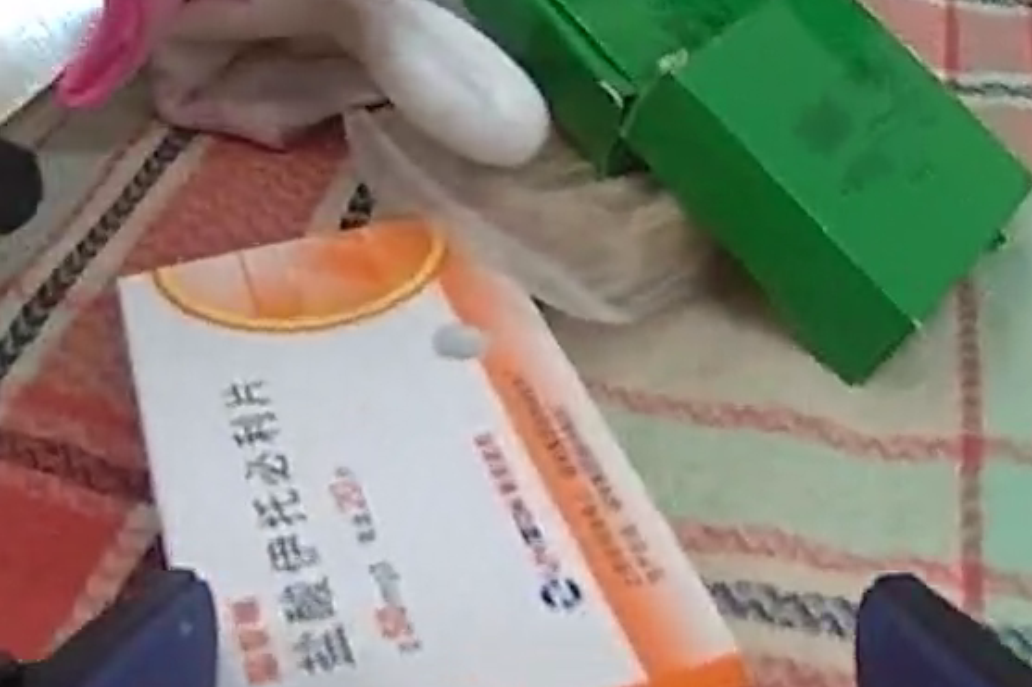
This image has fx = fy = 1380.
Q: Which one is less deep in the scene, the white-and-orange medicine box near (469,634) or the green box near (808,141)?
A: The white-and-orange medicine box
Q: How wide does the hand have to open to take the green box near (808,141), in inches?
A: Roughly 2.4 inches
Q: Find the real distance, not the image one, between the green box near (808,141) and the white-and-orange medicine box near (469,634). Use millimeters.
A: Roughly 115 millimeters
